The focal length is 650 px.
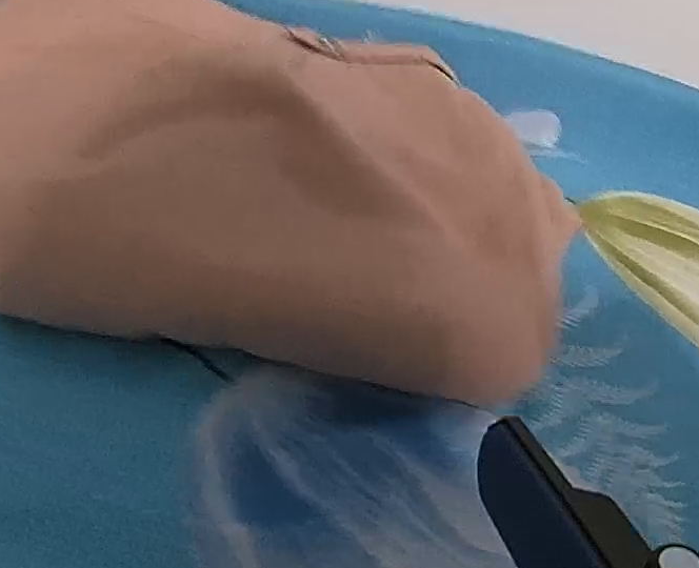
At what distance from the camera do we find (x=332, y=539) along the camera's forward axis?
211mm

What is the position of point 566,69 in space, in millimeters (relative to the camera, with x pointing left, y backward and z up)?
(-154, -415, 141)

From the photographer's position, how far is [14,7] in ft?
1.191

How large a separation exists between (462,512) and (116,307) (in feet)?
0.496

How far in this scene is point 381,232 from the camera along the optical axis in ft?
0.829

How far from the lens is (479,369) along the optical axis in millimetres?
235

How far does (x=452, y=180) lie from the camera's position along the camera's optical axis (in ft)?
0.957

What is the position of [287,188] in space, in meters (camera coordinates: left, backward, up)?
(0.025, -0.262, 0.038)

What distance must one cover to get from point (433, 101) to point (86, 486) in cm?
25.3

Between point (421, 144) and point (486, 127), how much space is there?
4.3 cm

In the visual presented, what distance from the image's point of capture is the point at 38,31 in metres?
0.351

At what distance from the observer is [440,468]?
0.237m

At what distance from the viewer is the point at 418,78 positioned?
354mm

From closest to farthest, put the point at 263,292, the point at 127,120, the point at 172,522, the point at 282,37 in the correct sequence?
the point at 172,522
the point at 263,292
the point at 127,120
the point at 282,37

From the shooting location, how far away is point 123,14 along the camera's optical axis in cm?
35.0

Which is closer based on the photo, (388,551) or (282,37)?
(388,551)

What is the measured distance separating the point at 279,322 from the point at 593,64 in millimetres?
311

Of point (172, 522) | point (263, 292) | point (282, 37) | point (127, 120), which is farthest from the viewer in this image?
point (282, 37)

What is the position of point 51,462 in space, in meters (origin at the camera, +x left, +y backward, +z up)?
(0.100, -0.203, -0.063)

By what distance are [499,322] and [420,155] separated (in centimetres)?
9.7

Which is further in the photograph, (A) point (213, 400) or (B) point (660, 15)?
(B) point (660, 15)

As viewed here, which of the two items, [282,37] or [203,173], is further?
[282,37]

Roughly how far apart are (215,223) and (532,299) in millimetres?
130
